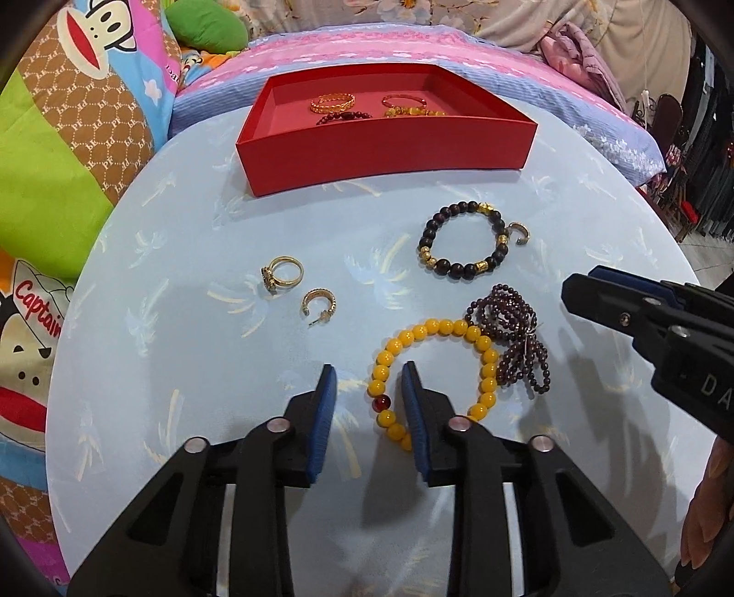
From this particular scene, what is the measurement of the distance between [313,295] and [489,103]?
0.880 feet

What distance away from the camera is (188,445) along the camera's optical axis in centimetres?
6.2

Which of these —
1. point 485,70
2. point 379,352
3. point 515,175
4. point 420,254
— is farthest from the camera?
point 485,70

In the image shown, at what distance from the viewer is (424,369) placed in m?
0.128

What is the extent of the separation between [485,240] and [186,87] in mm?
656

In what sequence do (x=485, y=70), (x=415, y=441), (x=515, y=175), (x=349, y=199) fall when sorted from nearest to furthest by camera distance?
1. (x=415, y=441)
2. (x=349, y=199)
3. (x=515, y=175)
4. (x=485, y=70)

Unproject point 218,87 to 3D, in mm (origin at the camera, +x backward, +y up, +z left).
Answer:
(-337, 367, 260)

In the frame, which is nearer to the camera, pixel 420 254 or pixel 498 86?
pixel 420 254

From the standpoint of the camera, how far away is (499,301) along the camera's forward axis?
14.1 centimetres

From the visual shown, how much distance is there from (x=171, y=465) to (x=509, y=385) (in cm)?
14.1

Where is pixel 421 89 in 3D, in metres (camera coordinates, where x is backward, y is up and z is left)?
(-0.333, 0.312, -0.082)

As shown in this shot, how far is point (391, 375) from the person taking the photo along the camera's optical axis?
12.7cm

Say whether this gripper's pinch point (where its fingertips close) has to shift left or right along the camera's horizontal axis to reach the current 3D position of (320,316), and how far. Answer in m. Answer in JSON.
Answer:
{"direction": "left", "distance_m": 0.024}

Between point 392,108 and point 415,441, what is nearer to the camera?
point 415,441

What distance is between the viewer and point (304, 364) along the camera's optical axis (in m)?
0.131

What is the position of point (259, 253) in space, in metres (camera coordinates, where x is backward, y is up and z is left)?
(-0.168, 0.028, 0.068)

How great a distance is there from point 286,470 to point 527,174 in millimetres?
280

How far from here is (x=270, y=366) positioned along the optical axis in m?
0.130

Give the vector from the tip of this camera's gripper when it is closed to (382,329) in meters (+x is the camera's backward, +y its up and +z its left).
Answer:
(-0.009, 0.019, -0.008)

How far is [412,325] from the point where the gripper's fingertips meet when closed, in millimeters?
33

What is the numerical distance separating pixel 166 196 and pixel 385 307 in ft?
0.800

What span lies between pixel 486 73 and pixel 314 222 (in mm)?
484

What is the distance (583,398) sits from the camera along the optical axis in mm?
113

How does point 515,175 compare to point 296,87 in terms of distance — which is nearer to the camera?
point 515,175

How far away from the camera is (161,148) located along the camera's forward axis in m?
0.295

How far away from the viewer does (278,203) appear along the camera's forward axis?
0.632 ft

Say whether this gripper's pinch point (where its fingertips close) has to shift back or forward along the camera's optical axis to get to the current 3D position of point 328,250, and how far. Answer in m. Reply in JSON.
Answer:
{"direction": "forward", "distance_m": 0.036}
